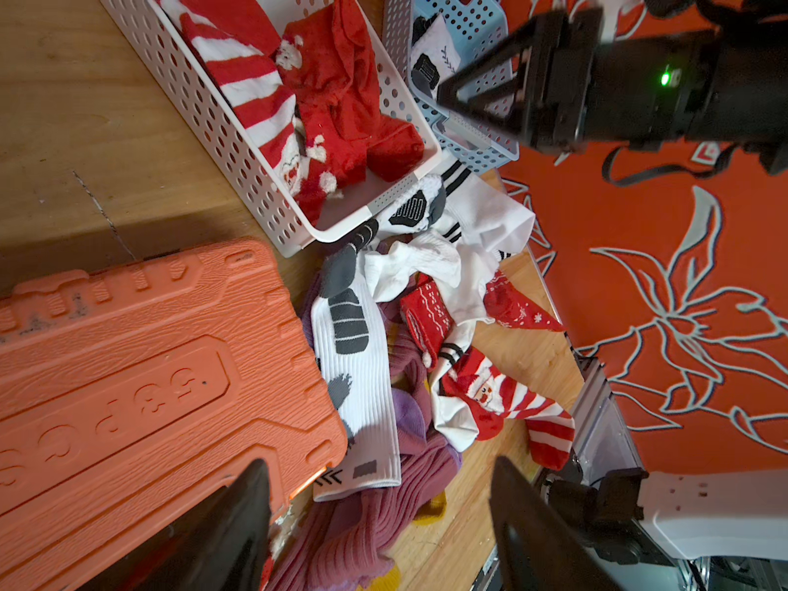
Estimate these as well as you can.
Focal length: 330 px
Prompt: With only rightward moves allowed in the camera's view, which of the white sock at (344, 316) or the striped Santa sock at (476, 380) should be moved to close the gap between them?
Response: The white sock.

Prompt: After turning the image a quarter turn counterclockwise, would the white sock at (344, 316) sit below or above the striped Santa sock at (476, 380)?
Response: Below.

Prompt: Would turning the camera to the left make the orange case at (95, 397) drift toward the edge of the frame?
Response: No.

